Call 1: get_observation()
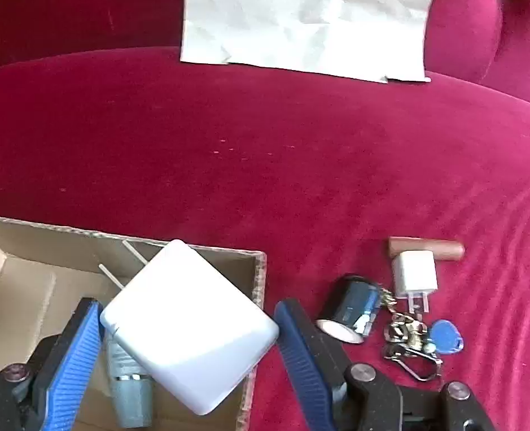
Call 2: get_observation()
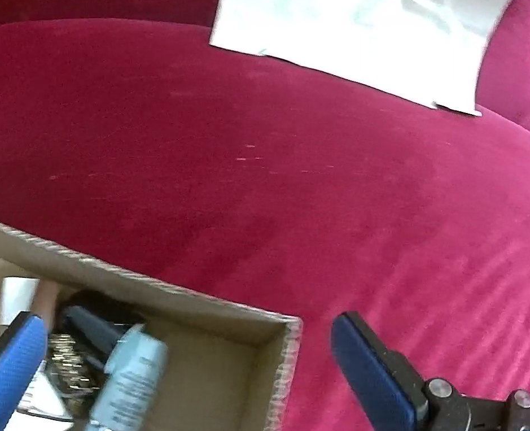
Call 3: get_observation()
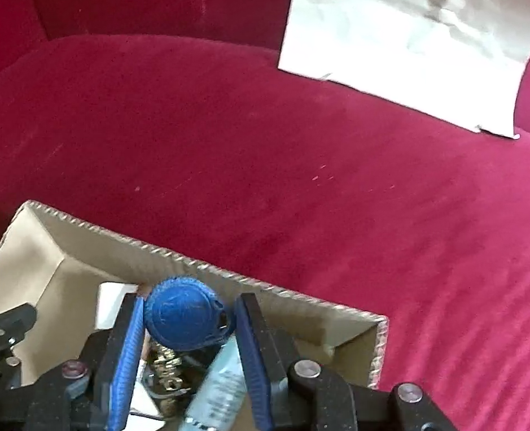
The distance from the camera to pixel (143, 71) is 35.1cm.
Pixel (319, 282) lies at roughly 24.0cm from the camera.
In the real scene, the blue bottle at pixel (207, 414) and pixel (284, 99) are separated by 28.6cm, point to point.
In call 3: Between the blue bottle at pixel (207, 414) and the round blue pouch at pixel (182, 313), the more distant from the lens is the blue bottle.
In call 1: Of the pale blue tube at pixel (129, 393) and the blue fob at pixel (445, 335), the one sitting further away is the blue fob.
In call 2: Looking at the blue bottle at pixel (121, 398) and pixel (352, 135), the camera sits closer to the blue bottle at pixel (121, 398).
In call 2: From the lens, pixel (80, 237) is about 20.8cm away.
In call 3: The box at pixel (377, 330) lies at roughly 16.2cm from the camera.
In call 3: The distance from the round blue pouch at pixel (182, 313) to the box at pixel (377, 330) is 9.9cm.
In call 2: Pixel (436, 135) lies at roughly 31.9cm from the camera.
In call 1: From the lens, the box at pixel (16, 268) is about 22.7cm away.
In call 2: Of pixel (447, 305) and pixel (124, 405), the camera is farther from pixel (447, 305).
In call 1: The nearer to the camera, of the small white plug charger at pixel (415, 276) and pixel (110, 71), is the small white plug charger at pixel (415, 276).
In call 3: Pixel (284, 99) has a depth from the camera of 33.7cm.
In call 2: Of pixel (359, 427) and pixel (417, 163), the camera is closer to pixel (359, 427).
